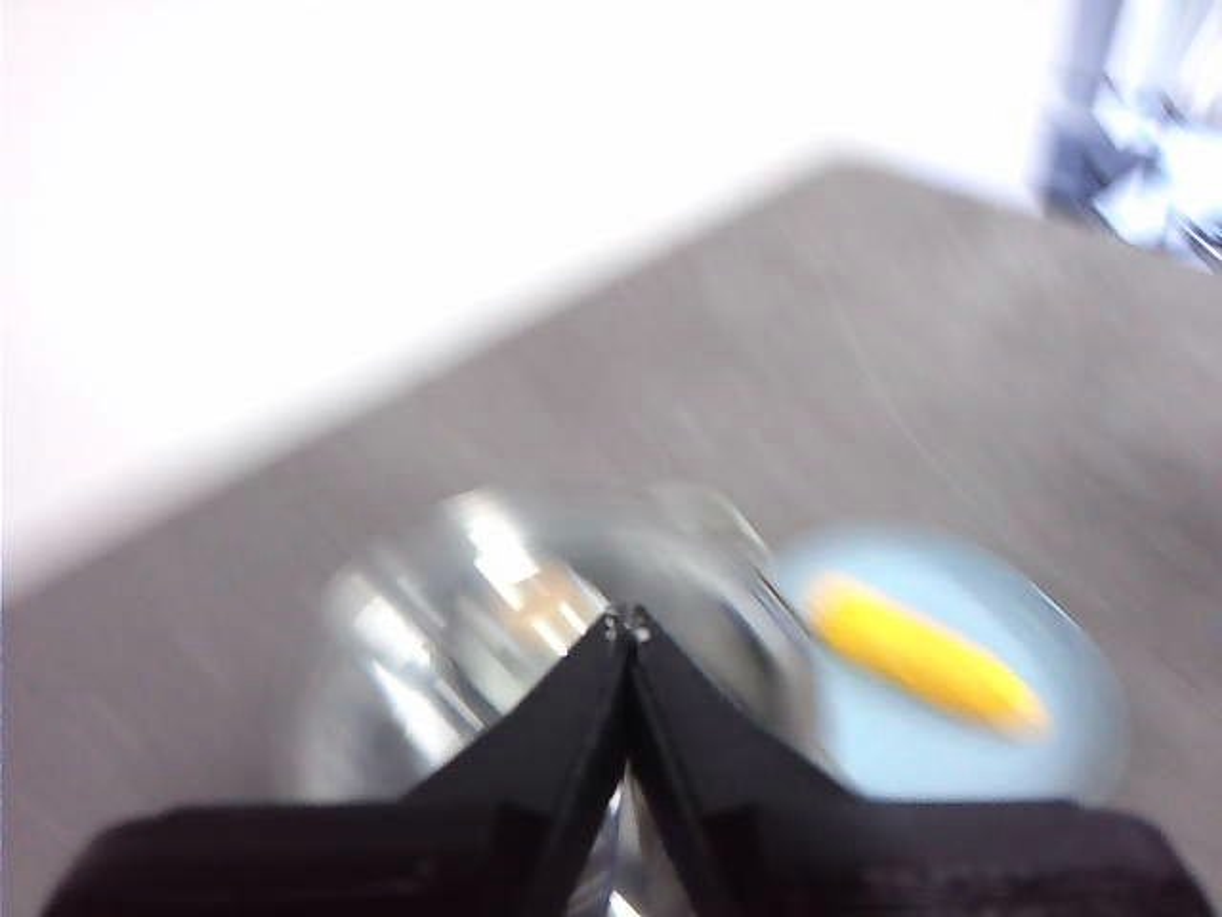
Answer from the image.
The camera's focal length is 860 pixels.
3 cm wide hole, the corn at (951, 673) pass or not no
